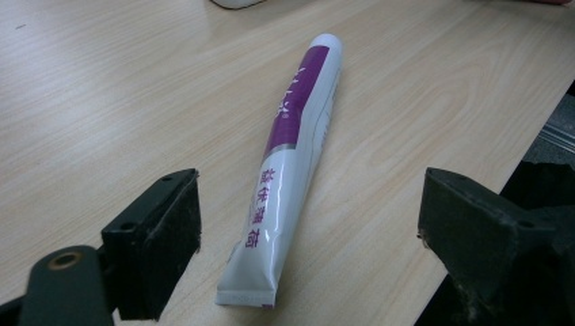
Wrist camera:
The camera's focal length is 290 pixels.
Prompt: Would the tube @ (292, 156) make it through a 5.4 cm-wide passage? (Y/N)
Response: Y.

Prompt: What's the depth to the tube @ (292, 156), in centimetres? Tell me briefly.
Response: The camera sees the tube @ (292, 156) at a depth of 14.5 cm.

